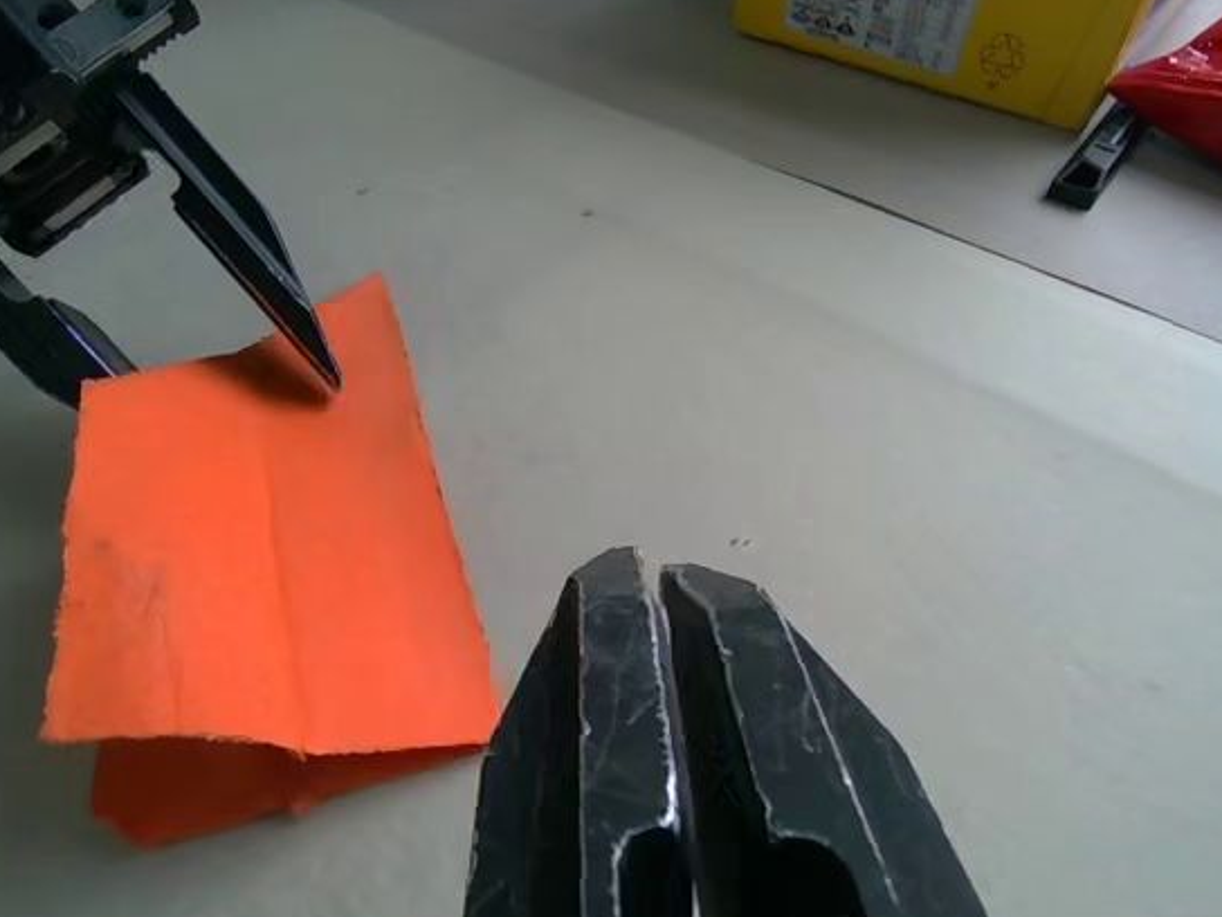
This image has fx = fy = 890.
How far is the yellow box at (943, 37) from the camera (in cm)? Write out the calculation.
Physical size ≈ 12.7 cm
Edges: (758, 37), (1131, 37)
Apparent size = 1131 - 758 = 373 px
Distance from the camera = focal length × physical size / apparent size = 890 × 12.7 / 373 = 30.3 cm
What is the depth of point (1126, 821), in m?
0.145
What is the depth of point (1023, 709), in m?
0.159
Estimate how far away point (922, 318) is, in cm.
23.4
